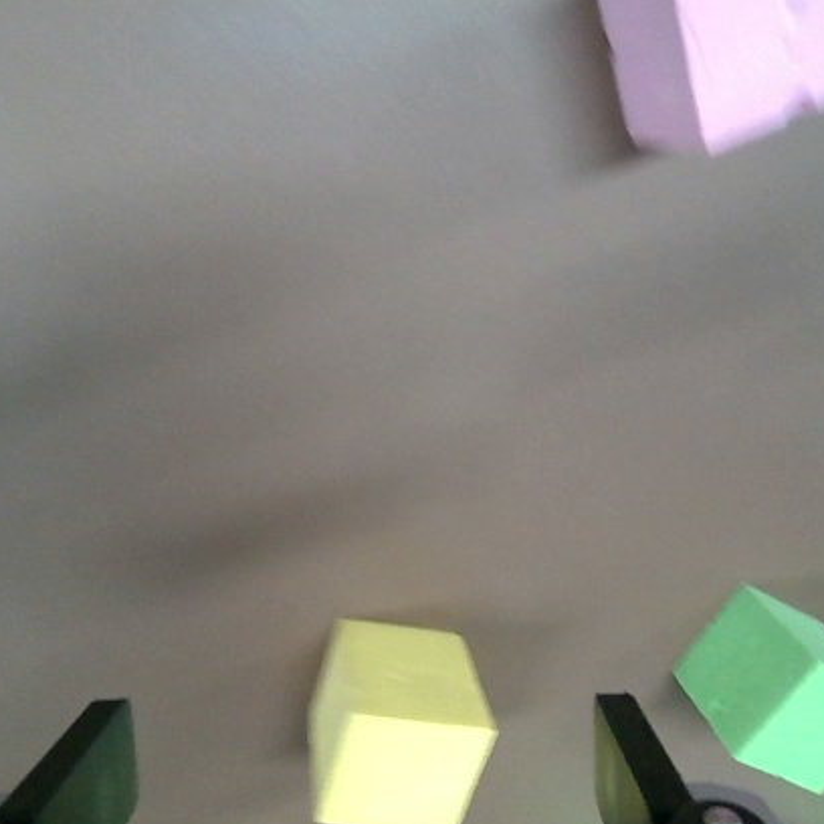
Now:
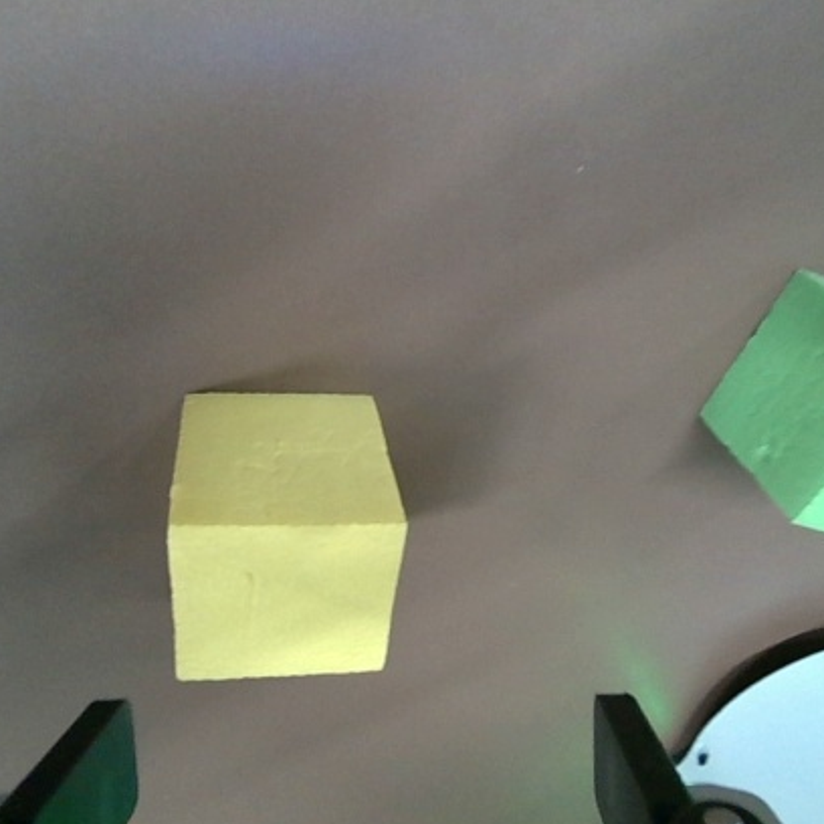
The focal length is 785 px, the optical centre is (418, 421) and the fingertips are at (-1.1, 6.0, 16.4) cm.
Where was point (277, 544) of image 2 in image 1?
[412, 733]
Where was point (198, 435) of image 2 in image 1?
[356, 650]
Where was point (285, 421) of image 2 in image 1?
[410, 647]
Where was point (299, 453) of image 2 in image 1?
[421, 671]
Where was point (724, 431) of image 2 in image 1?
[688, 687]
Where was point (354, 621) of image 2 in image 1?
[444, 794]
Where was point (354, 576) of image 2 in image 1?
[453, 762]
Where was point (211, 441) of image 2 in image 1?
[364, 655]
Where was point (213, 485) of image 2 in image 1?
[367, 687]
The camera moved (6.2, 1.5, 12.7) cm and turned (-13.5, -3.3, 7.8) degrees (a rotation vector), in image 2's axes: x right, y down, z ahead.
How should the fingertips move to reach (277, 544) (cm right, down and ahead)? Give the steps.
Match in image 1: (412, 733)
Lens distortion: small
Corrected for the turn = (412, 733) rotated by (13.5, 3.3, -7.8) degrees = (484, 530)
Disparity in x = 484 - 277 = 207 px
Pixels from centre = 484 - 418 = 66 px
Depth = (focal length * move right - pixels from centre * move ahead) / disparity = (785 * 6.2 - 66 * 12.7) / 207 = (4867 - 838.2) / 207 = 4028.8 / 207 = 19.5 cm
Right of the camera = (x - centre x) * depth / focal length = (277 - 418) * 19.5 / 785 = -3.5 cm
Down from the camera = (y - centre y) * depth / focal length = (544 - 421) * 19.5 / 785 = 3.1 cm
Offset = (right, down, depth) - fingertips = (-3.5, 3.1, 19.5) - (-1.1, 6.0, 16.4) = (-2.4, -2.9, 3.1) cm
Would closing now pinch that exact spot? no
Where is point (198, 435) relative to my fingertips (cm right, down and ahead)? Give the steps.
Match in image 1: (356, 650)
Lens distortion: small
Corrected for the turn = (356, 650) rotated by (13.5, 3.3, -7.8) degrees = (421, 462)
Disparity in x = 421 - 198 = 223 px
Pixels from centre = 421 - 418 = 3 px
Depth = (focal length * move right - pixels from centre * move ahead) / disparity = (785 * 6.2 - 3 * 12.7) / 223 = (4867 - 38.1) / 223 = 4828.9 / 223 = 21.7 cm
Right of the camera = (x - centre x) * depth / focal length = (198 - 418) * 21.7 / 785 = -6.1 cm
Down from the camera = (y - centre y) * depth / focal length = (435 - 421) * 21.7 / 785 = 0.4 cm
Offset = (right, down, depth) - fingertips = (-6.1, 0.4, 21.7) - (-1.1, 6.0, 16.4) = (-5.0, -5.6, 5.3) cm
Would closing now pinch that exact spot? no
